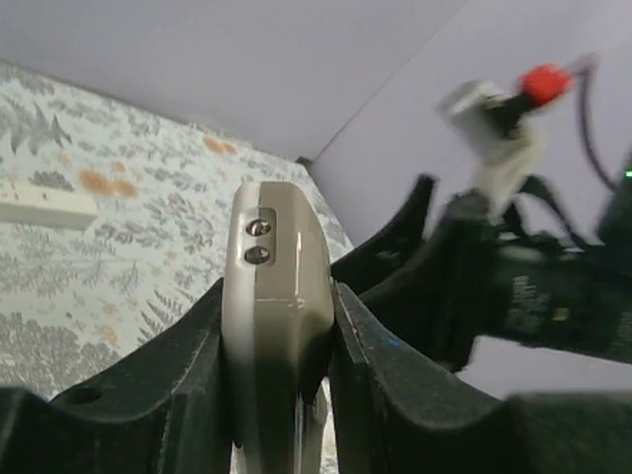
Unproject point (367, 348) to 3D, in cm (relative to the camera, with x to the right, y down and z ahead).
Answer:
(0.9, 1.9, 9.7)

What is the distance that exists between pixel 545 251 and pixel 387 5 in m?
0.72

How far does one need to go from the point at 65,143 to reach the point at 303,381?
607 millimetres

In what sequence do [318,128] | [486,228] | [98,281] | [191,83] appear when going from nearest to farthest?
[486,228]
[98,281]
[191,83]
[318,128]

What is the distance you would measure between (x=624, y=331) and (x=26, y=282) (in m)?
0.44

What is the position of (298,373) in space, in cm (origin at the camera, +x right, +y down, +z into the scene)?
(-0.3, 2.6, 10.6)

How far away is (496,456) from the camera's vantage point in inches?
1.49

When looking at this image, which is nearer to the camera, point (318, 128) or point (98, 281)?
point (98, 281)

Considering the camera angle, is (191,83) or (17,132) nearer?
(17,132)

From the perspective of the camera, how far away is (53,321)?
1.511 feet

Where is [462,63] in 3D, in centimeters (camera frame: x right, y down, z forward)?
(25.3, -30.0, 97.7)

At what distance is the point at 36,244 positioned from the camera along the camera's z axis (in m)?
0.50

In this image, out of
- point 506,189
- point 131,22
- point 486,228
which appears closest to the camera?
point 486,228

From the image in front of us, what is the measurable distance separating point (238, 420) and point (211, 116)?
858 mm

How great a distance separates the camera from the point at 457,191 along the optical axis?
3.121 feet

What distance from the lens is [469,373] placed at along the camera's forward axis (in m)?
0.90

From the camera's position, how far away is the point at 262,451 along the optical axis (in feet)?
0.38

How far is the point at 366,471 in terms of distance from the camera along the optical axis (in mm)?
73

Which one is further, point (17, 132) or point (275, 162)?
point (275, 162)

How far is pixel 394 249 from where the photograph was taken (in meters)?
0.36

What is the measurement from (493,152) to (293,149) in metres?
0.83

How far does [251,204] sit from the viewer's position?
0.12m

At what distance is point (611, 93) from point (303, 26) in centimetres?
46.4
